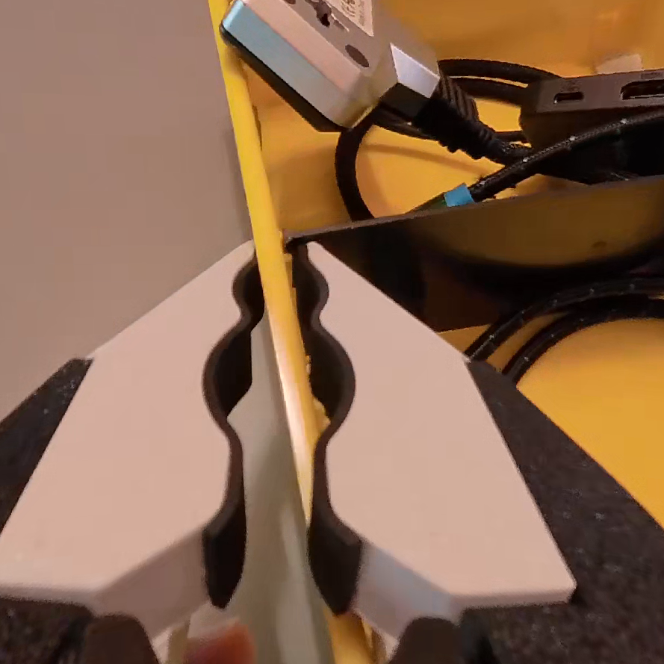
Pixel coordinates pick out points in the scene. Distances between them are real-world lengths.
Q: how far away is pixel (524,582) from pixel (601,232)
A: 0.145 metres
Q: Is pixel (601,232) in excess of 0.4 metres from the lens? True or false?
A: False
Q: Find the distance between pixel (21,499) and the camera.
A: 0.071 metres
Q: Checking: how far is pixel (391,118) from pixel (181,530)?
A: 0.182 metres
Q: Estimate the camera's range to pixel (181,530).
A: 0.069 metres
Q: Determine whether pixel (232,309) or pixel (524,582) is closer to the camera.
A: Pixel (524,582)
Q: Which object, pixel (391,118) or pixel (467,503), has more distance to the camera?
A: Pixel (391,118)
